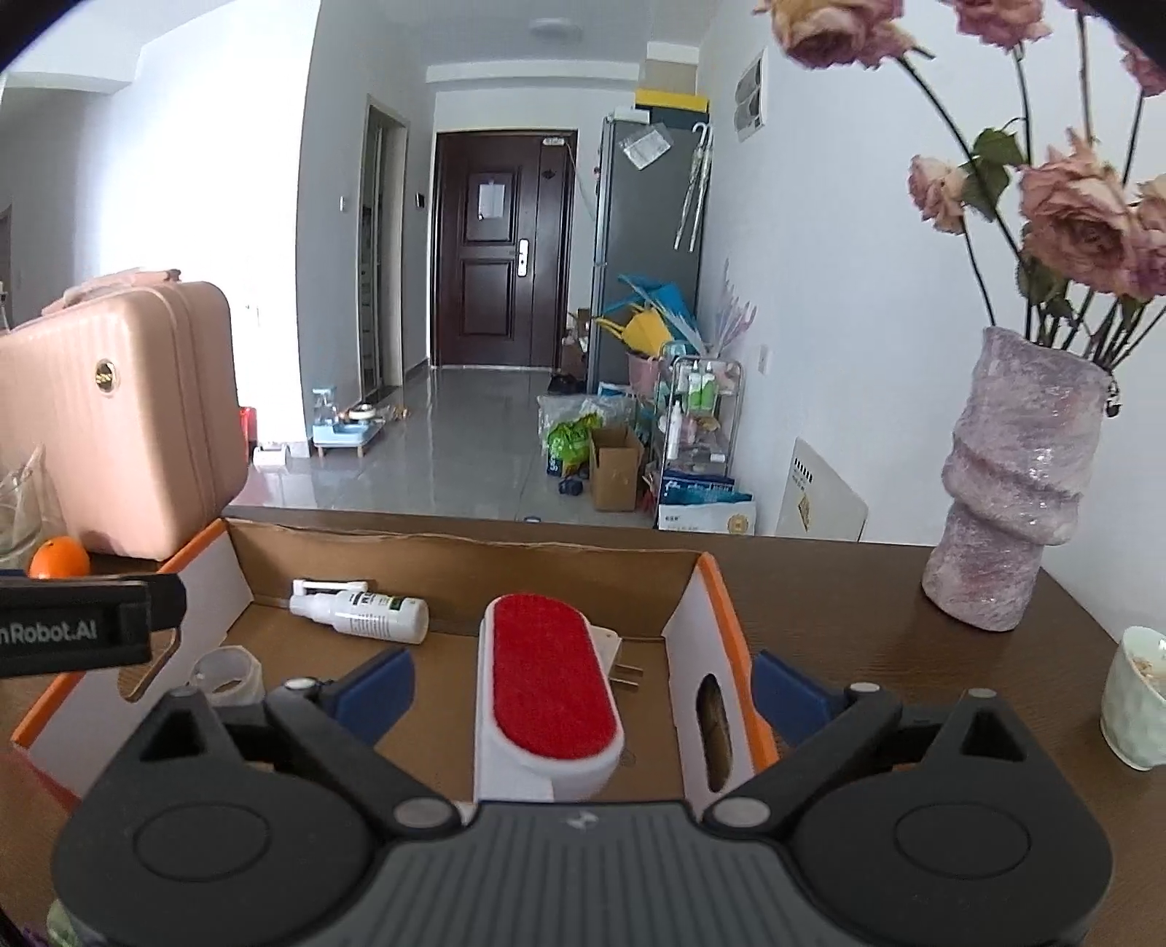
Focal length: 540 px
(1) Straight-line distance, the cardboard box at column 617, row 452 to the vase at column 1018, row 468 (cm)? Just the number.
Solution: 184.8
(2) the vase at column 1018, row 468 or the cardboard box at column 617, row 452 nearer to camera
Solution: vase
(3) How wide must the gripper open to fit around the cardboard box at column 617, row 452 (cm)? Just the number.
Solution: 19.6
